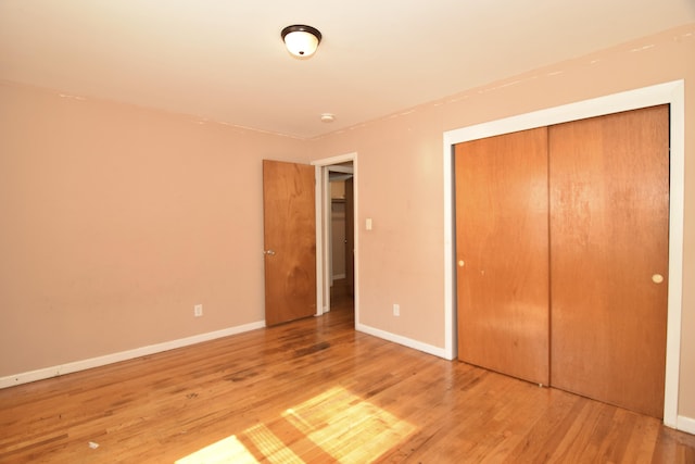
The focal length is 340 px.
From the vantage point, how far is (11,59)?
2336 mm

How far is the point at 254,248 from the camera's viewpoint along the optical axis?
416cm

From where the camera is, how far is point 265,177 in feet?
13.6

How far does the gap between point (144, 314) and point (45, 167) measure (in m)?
1.55

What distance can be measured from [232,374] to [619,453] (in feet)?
8.87

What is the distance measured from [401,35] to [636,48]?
59.0 inches

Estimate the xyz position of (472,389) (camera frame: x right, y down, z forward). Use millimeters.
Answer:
(967, 1214, 2607)

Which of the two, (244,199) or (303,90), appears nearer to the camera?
(303,90)

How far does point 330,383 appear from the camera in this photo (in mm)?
2740

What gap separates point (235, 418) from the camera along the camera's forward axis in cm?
226

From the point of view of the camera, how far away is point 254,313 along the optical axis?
4.15 metres

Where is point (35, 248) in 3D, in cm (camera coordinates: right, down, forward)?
(-260, 14, 281)

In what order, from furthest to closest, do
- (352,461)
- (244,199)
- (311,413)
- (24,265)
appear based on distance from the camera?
(244,199)
(24,265)
(311,413)
(352,461)

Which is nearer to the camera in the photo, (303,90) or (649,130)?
(649,130)

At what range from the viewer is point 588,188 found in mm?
2402

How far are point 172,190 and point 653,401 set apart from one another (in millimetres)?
4294

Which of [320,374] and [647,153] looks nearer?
[647,153]

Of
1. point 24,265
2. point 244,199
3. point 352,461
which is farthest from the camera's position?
point 244,199

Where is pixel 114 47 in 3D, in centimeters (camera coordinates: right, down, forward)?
(-150, -119, 218)

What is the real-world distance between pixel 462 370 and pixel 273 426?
5.48 feet

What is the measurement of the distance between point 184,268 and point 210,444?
80.7 inches

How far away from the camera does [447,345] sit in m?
3.16

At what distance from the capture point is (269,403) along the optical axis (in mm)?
2439
